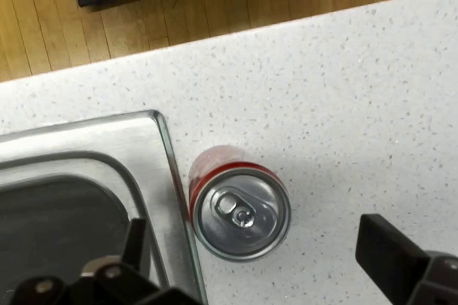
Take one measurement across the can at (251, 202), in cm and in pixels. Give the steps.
Physical span ≈ 5.4 cm
Edge pixels: (189, 204), (289, 201)
Span in pixels = sqrt((289 - 189)^2 + (204 - 201)^2) = 100 px
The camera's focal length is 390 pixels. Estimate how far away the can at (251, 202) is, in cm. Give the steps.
Distance = focal length * physical span / span in pixels = 390 * 5.4 / 100 = 21.1 cm
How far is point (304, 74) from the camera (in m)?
0.295
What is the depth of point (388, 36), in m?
0.290
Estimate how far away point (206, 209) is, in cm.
21.0
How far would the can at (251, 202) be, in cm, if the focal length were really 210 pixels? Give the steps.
Distance = focal length * physical span / span in pixels = 210 * 5.4 / 100 = 11.3 cm
